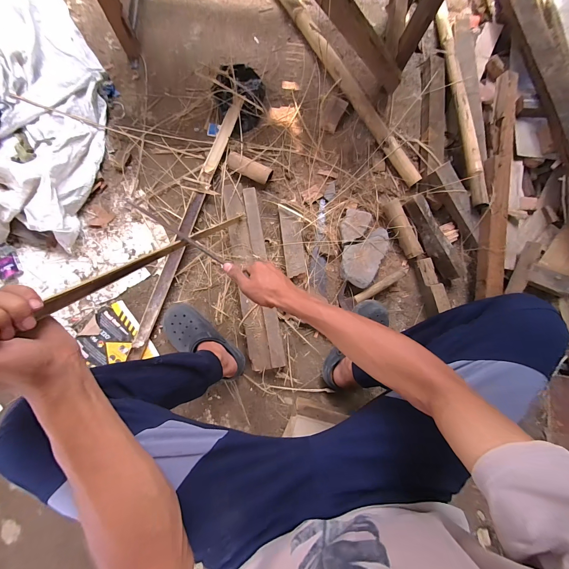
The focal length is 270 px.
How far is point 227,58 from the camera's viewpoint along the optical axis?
2.958 feet

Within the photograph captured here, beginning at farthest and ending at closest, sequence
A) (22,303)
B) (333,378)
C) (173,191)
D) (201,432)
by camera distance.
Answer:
(173,191), (333,378), (201,432), (22,303)

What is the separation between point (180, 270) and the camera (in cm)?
83.4

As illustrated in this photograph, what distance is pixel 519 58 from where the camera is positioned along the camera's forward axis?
86.1 cm

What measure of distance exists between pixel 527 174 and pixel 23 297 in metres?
1.242

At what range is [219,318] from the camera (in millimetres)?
825

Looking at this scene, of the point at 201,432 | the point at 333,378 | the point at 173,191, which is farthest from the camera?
the point at 173,191

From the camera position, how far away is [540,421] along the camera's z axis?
2.731 ft

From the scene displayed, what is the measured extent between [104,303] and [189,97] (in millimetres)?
703

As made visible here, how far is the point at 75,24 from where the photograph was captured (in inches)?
33.78

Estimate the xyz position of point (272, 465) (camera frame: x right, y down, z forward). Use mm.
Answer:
(-19, 274, 407)

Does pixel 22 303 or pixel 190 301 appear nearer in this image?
pixel 22 303

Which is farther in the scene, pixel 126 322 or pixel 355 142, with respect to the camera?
pixel 355 142

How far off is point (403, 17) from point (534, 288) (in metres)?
0.939

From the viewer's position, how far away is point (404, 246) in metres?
0.807

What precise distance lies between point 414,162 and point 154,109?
859 mm

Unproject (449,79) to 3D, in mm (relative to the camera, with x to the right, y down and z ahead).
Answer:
(542, -677, 885)

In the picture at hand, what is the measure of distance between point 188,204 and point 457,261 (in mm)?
820

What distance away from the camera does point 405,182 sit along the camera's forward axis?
2.858ft

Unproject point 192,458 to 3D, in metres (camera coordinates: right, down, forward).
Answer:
(-0.124, 0.234, 0.361)

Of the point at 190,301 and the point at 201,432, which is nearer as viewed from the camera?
the point at 201,432

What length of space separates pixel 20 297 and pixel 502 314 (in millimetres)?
585

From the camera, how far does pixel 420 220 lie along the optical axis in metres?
0.816
